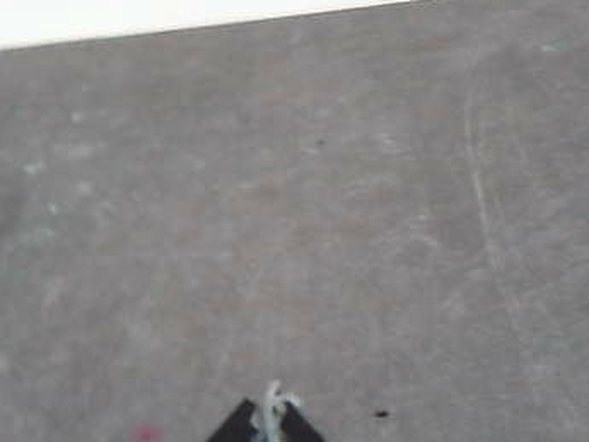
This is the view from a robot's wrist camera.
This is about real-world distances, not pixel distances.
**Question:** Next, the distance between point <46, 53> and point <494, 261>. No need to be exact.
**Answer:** ~504 millimetres

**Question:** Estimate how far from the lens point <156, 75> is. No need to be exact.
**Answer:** ~635 millimetres

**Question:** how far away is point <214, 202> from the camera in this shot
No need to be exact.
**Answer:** ~441 millimetres

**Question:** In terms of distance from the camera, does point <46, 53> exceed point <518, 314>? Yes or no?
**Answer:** yes

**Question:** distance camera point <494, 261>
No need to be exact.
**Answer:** ~369 millimetres

